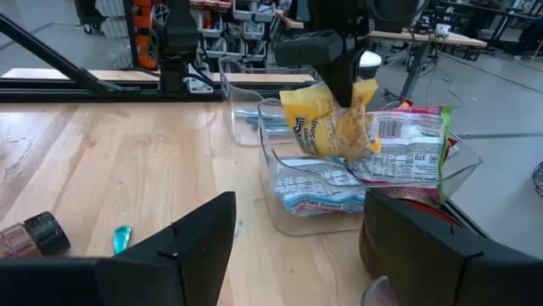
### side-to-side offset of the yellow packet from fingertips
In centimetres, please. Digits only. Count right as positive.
5.5

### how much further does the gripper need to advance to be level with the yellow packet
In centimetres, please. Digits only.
23.3

